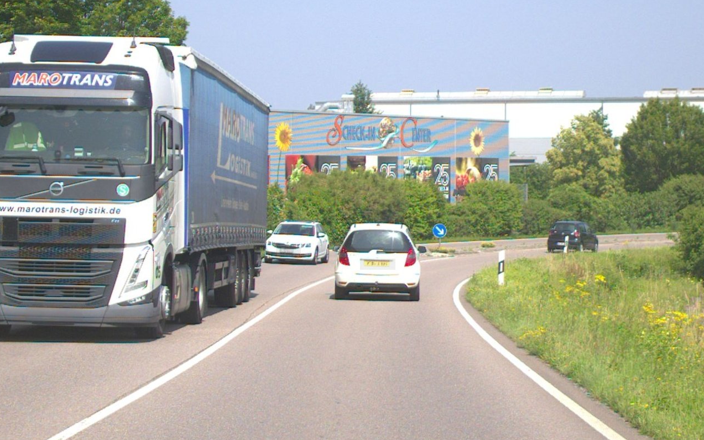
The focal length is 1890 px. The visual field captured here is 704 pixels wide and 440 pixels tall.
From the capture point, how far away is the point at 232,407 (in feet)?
51.2

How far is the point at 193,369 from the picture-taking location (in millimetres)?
19453

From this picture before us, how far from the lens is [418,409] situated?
1555cm

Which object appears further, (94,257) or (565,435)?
(94,257)

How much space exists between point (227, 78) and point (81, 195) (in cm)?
577

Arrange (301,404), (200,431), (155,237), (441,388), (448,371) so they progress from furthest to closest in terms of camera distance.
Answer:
(155,237) > (448,371) > (441,388) > (301,404) > (200,431)

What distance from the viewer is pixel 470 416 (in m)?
15.1

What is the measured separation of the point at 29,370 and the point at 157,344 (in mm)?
4122

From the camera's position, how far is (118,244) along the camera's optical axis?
78.6 feet

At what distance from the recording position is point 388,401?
16.4 metres

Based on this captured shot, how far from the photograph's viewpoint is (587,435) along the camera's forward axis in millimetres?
13768

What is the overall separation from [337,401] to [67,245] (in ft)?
27.7

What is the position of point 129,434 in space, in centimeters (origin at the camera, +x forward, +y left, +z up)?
(1354, 159, -152)

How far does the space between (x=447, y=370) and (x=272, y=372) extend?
6.27 ft

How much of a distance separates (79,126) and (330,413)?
11.8 meters

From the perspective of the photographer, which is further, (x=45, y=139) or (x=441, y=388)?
(x=45, y=139)

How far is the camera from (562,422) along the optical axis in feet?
48.1

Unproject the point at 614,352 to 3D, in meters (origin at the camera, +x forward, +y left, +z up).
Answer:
(20.28, -2.81, -1.41)

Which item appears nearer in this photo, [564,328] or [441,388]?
[441,388]

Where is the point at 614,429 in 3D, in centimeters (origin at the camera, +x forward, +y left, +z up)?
(1417, -197, -156)

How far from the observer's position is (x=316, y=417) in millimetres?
14906

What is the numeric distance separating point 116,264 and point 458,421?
998 cm

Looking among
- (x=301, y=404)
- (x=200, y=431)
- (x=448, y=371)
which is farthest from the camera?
(x=448, y=371)
